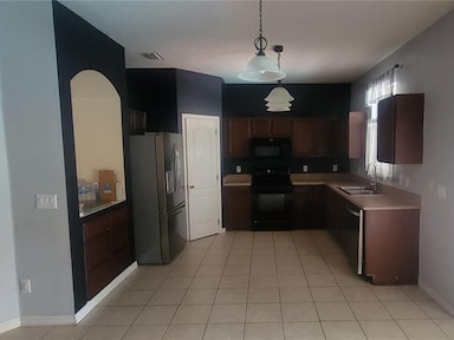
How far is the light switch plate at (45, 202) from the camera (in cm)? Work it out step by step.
Endpoints: (35, 201), (57, 201)
Physical span ≈ 19.3 cm
Apparent span = 57 − 35 = 22 px
Focal length ≈ 300 px
Depth = focal length × physical span / apparent span = 300 × 19.3 / 22 = 263.2 cm
